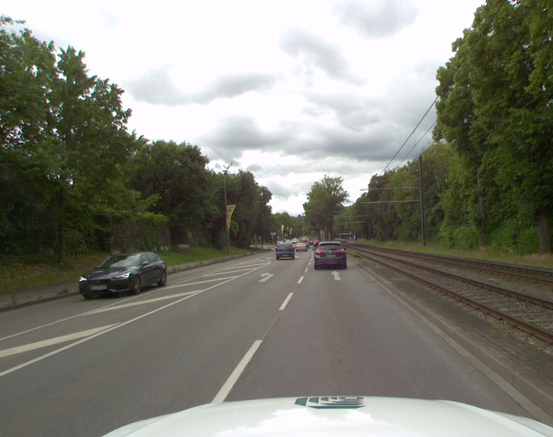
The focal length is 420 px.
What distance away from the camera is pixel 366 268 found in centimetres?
2017

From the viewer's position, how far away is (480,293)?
11.6 m

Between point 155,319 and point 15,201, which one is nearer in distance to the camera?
point 155,319

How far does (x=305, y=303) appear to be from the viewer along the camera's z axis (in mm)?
10234

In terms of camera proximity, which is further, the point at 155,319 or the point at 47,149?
the point at 47,149

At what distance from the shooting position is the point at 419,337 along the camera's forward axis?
6189 mm

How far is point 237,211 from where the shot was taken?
60.9 m

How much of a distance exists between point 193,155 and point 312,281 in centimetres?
3502

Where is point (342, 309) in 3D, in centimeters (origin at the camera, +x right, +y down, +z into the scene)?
(150, 198, 906)

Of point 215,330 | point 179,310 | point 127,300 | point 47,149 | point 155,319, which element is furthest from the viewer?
point 47,149

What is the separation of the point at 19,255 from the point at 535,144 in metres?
25.9

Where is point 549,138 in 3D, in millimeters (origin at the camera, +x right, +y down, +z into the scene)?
(13186, -3816, 18960)

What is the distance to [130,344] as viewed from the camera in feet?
22.0

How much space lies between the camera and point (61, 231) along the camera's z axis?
24241mm

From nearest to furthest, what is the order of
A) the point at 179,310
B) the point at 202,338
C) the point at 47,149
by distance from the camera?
the point at 202,338 < the point at 179,310 < the point at 47,149

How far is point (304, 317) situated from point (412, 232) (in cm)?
5634

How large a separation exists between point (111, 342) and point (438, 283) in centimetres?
1158

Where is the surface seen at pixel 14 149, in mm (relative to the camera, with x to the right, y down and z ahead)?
(-10763, -2822, 19099)

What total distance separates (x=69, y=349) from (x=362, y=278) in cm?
1166

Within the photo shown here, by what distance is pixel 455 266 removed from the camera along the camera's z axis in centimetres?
2125

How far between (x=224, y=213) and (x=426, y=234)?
28.9 m

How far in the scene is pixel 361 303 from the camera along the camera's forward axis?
32.7 ft

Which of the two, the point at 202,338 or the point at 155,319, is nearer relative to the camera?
the point at 202,338
